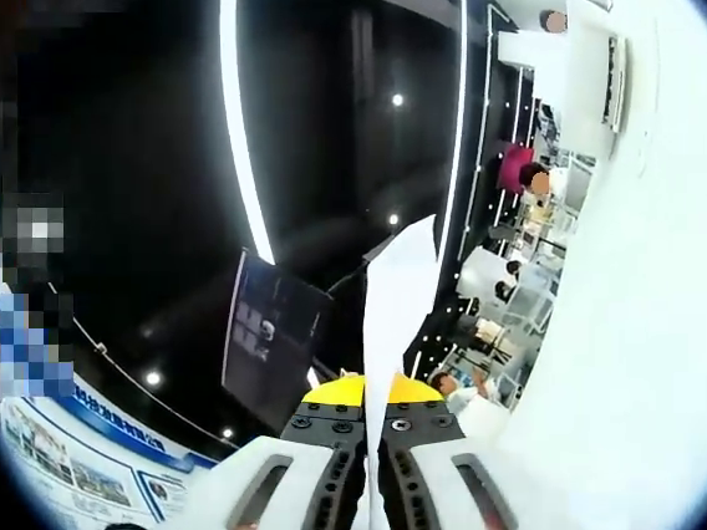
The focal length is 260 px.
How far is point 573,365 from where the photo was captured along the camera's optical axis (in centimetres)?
22.9

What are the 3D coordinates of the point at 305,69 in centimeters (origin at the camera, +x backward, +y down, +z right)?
(-179.7, -169.8, -45.0)

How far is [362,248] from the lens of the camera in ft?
10.766

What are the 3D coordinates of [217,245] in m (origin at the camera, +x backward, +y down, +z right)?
(-2.016, -0.156, -1.159)

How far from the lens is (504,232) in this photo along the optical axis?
121.10 inches

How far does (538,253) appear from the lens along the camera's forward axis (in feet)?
9.162

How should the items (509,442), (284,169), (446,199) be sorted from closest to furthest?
(509,442) < (284,169) < (446,199)

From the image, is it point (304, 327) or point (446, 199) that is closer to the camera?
point (304, 327)

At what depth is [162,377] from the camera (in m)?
1.973

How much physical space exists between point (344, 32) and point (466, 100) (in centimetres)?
260.8

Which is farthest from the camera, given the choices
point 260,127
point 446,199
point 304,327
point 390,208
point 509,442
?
point 446,199

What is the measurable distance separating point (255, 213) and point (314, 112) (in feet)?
3.614

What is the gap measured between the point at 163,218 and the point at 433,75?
11.493ft

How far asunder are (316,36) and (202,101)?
1170mm

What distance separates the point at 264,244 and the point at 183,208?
28.80 inches

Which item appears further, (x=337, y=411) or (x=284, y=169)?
(x=284, y=169)

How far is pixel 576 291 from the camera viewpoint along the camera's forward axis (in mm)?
383

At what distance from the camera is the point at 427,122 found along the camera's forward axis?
3049mm

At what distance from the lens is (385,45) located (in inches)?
82.63

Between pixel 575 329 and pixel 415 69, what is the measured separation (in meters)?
3.362

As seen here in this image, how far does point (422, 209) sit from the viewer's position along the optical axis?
3.756m

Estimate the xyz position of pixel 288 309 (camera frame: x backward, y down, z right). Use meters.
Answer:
(-0.724, 0.125, -0.186)

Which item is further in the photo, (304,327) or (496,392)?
(496,392)
